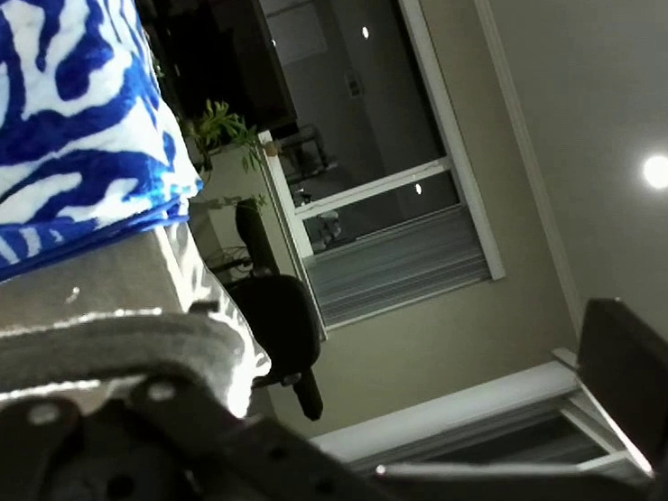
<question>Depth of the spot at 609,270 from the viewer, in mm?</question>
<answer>It's about 3396 millimetres away.</answer>
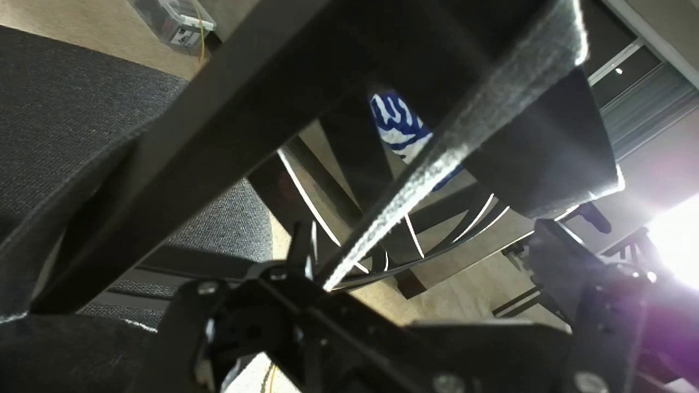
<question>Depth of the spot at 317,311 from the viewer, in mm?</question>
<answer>It's about 91 millimetres away.</answer>
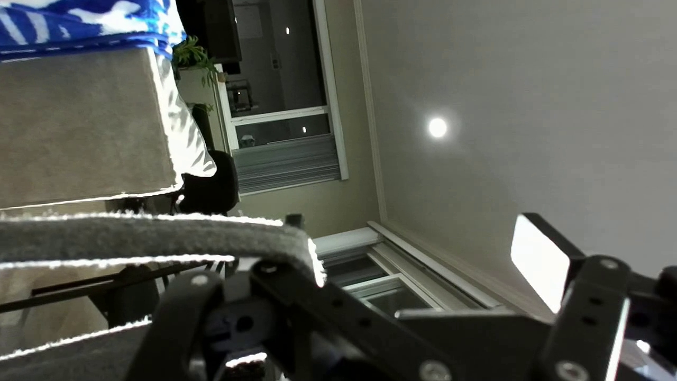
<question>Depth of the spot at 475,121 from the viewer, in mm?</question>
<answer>It's about 2450 millimetres away.</answer>
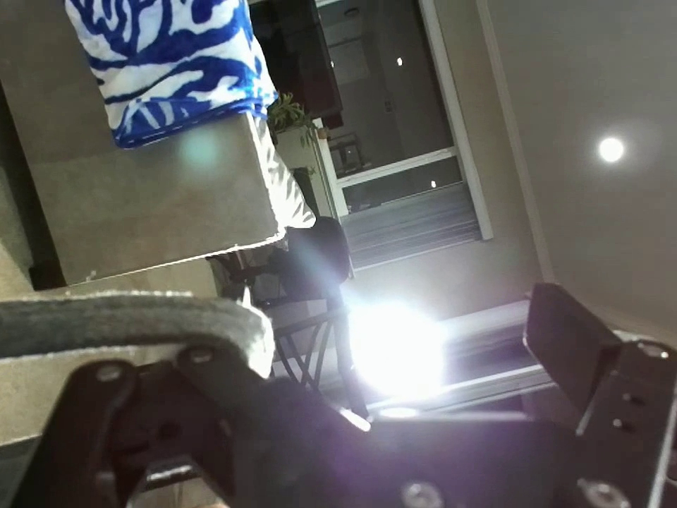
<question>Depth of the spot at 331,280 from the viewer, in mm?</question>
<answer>It's about 3276 millimetres away.</answer>
